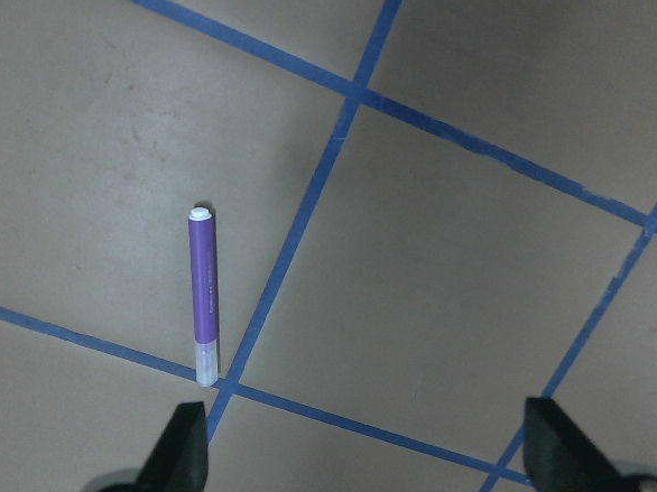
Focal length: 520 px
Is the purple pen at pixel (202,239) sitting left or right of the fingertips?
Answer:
left
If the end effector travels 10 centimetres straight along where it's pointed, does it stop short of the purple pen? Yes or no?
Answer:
yes
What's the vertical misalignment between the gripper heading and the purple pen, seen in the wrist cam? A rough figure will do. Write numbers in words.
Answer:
up three centimetres
